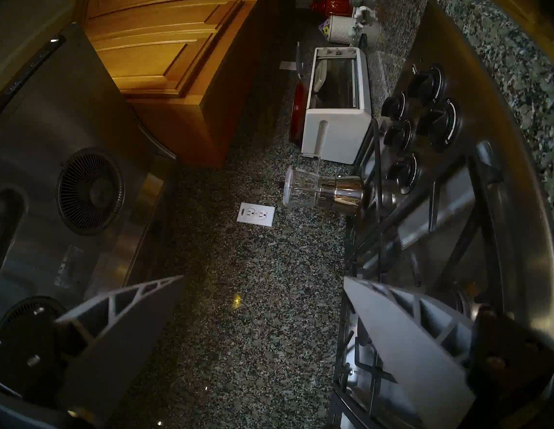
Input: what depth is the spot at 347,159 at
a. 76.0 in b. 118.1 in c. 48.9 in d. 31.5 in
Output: d
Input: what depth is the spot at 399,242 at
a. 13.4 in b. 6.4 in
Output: a
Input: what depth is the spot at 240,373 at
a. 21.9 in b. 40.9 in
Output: a
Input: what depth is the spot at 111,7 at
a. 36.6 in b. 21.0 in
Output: a
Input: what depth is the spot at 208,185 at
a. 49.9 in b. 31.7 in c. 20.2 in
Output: b
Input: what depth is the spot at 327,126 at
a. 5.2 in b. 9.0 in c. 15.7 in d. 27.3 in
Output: d
